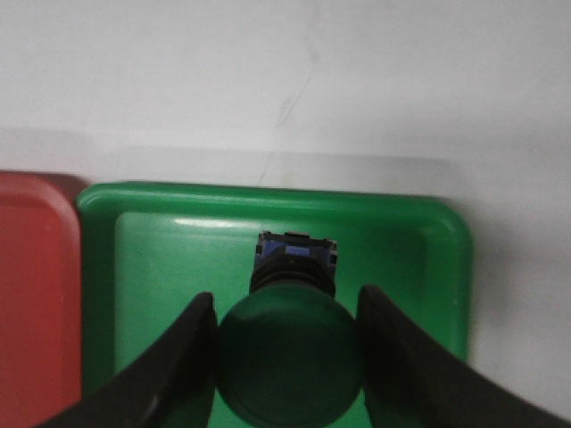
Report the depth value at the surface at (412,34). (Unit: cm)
27.7 cm
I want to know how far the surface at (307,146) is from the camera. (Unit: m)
0.287 m
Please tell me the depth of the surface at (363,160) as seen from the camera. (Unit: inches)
11.2 in
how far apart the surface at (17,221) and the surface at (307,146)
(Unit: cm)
20.8 cm
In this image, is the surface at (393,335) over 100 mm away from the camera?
nope
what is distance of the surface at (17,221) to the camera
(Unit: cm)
30.9 cm
